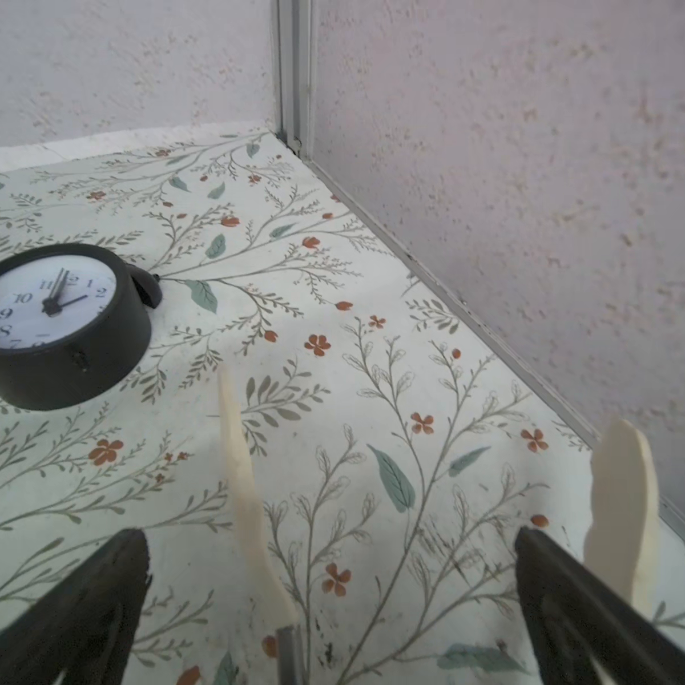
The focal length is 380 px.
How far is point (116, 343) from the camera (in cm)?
20.8
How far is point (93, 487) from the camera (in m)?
0.182
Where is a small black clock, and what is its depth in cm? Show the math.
Location: (49, 322)
Edge pixels: (25, 408), (71, 244)
Apparent size = √((71 − 25)² + (408 − 244)²) = 170 px
Physical size ≈ 9.3 cm
Depth = focal length × physical size / apparent size = 380 × 9.3 / 170 = 20.8 cm
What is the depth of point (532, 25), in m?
0.235
